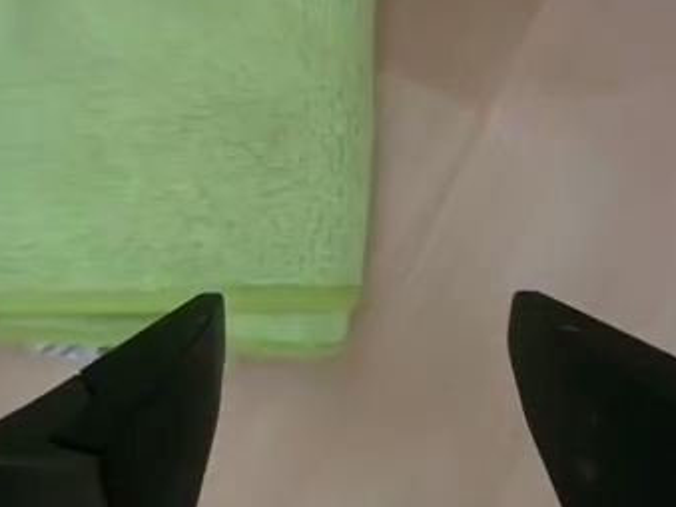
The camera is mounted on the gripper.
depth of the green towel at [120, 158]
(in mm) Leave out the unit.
185

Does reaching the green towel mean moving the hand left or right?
left

